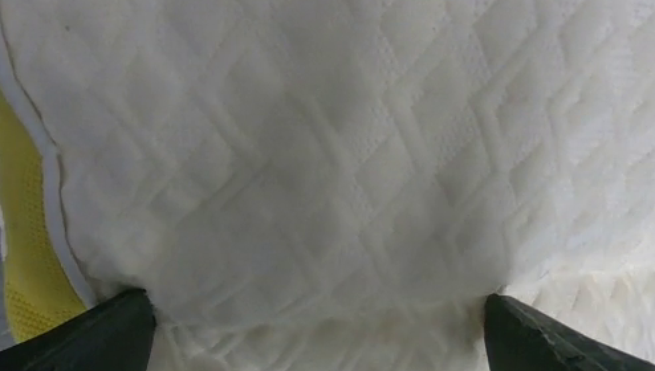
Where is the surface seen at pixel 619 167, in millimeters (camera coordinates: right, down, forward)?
(72, -4, 141)

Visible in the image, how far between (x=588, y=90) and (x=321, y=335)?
0.269 feet

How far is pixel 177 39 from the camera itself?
10.5cm

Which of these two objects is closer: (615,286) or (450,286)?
(450,286)

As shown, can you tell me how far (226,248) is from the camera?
12.1 centimetres

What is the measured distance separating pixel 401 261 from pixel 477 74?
0.04 meters

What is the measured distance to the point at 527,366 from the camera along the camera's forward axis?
4.48 inches

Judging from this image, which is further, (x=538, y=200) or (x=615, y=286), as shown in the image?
(x=615, y=286)

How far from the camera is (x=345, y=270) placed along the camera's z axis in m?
0.13

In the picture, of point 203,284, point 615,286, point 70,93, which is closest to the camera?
point 70,93

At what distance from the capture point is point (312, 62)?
111 millimetres

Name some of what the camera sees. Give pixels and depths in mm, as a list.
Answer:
- quilted pillow (361, 113): 115 mm

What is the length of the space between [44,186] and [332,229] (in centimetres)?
5.8

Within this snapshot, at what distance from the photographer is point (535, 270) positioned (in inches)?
5.80

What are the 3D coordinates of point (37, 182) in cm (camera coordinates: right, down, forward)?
(-5.7, -0.1, 11.3)

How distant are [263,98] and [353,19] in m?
0.02

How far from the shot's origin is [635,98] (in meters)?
0.13

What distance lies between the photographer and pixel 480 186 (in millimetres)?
128
